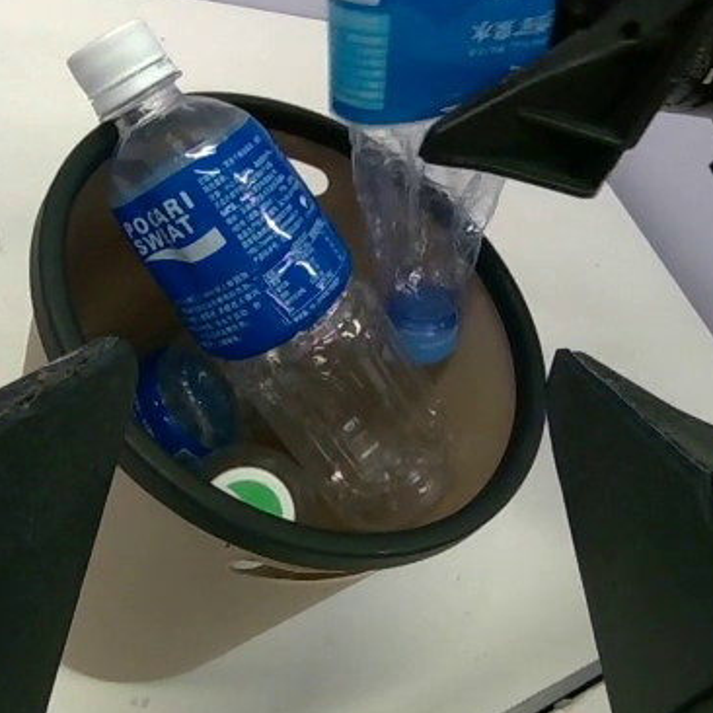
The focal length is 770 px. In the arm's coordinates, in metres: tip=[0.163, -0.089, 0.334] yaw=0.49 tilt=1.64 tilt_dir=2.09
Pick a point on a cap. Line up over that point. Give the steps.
Cap: pixel (123, 63)
Spot straight below the gripper: (193, 534)
Offset right in the picture ≈ -0.060 m
Offset up in the picture ≈ 0.127 m
Picture right, in the arm's axes = (cos(yaw), sin(yaw)) = (cos(0.49), sin(0.49)) = (0.882, 0.471)
Picture up, in the arm's axes = (-sin(yaw), cos(yaw)) = (-0.471, 0.882)
Move = offset right · picture right + offset up · picture up = -0.060 · (0.882, 0.471) + 0.127 · (-0.471, 0.882) = (-0.113, 0.084) m
Target = tip + move = (0.163, -0.089) + (-0.113, 0.084) = (0.050, -0.005) m
Length of the move = √((-0.113)² + 0.084²) = 0.141 m
Lined up to begin with (within 0.02 m)? 0.141 ≥ 0.02, so no
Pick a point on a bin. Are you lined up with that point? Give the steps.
Bin: pixel (193, 571)
Spot straight below the gripper: (193, 534)
Offset right in the picture ≈ 0.015 m
Offset up in the picture ≈ 0.011 m, after correcting for the viewing angle (in raw pixels, the point is below the landing spot)
Picture right, in the arm's axes = (cos(yaw), sin(yaw)) = (cos(0.49), sin(0.49)) = (0.882, 0.471)
Picture up, in the arm's axes = (-sin(yaw), cos(yaw)) = (-0.471, 0.882)
Move = offset right · picture right + offset up · picture up = 0.015 · (0.882, 0.471) + 0.011 · (-0.471, 0.882) = (0.008, 0.017) m
Target = tip + move = (0.163, -0.089) + (0.008, 0.017) = (0.171, -0.072) m
Length of the move = √(0.008² + 0.017²) = 0.019 m
Lined up (within 0.02 m)? 0.019 < 0.02, so yes
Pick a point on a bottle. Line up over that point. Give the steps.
Bottle: pixel (215, 209)
Spot straight below the gripper: (193, 534)
Offset right in the picture ≈ -0.018 m, after correcting for the viewing angle (in raw pixels, the point is right of the landing spot)
Offset up in the picture ≈ 0.097 m
Picture right, in the arm's axes = (cos(yaw), sin(yaw)) = (cos(0.49), sin(0.49)) = (0.882, 0.471)
Picture up, in the arm's axes = (-sin(yaw), cos(yaw)) = (-0.471, 0.882)
Move = offset right · picture right + offset up · picture up = -0.018 · (0.882, 0.471) + 0.097 · (-0.471, 0.882) = (-0.062, 0.077) m
Target = tip + move = (0.163, -0.089) + (-0.062, 0.077) = (0.101, -0.012) m
Length of the move = √((-0.062)² + 0.077²) = 0.099 m
Lined up to begin with (within 0.02 m)? 0.099 ≥ 0.02, so no
